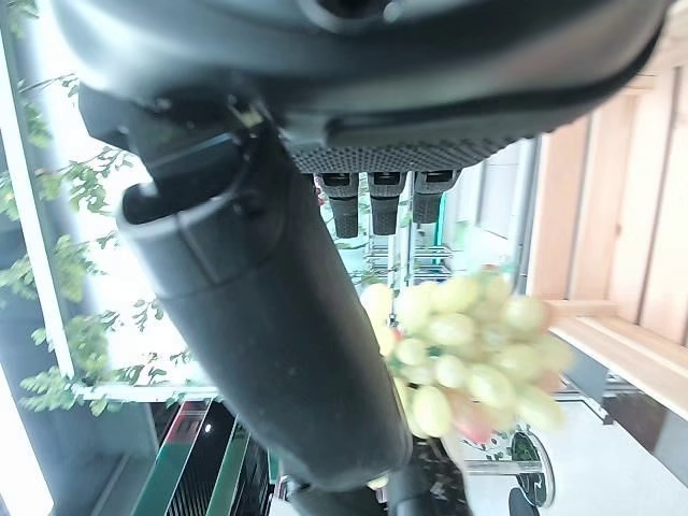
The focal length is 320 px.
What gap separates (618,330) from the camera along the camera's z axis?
427mm

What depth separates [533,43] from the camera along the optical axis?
0.042m

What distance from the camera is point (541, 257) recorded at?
0.485 m

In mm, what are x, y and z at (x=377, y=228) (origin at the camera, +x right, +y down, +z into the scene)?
(20, -21, 171)

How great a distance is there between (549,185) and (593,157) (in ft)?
0.212

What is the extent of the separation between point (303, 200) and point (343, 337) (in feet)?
0.101

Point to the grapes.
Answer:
[462, 349]

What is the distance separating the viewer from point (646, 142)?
413mm

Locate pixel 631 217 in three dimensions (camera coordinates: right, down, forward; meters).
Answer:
(0.401, -0.068, 0.441)

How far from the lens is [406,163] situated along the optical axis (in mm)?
82

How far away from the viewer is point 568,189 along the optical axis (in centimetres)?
45.8

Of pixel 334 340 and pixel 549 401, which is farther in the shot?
pixel 549 401

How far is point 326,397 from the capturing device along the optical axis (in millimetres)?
74

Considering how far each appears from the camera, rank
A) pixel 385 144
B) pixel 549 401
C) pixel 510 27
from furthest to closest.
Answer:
pixel 549 401, pixel 385 144, pixel 510 27

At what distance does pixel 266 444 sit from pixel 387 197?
0.115 m

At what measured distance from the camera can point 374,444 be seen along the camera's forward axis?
88 millimetres

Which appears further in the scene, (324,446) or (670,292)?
(670,292)

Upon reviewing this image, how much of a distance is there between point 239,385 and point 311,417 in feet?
0.065
